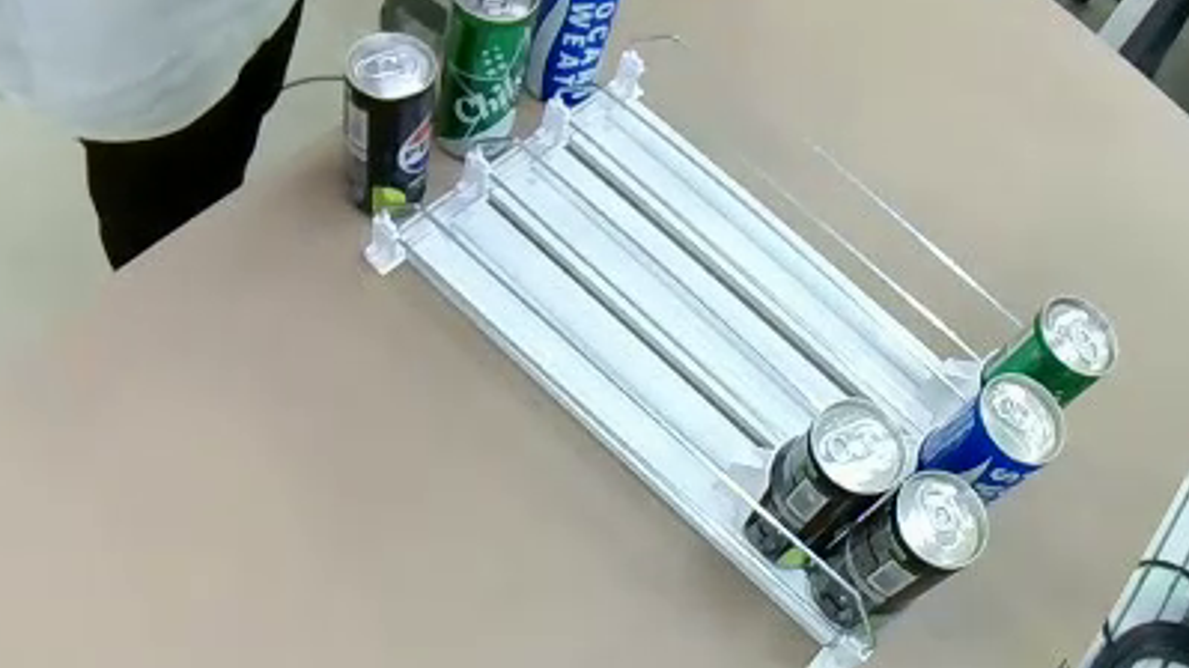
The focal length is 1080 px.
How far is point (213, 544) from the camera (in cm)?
54.5
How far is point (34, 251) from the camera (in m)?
1.482
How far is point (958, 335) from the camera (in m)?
0.739
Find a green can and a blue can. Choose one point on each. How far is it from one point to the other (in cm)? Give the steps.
Green can: pixel (1068, 350), depth ≈ 56.7 cm
Blue can: pixel (1008, 430), depth ≈ 53.3 cm
Offset in the image plane ≈ 6.4 cm
Depth offset = 56.7 - 53.3 = 3.4 cm
Distance = √(offset in the image plane² + depth offset²) = √(6.4² + 3.4²) = 7.2 cm
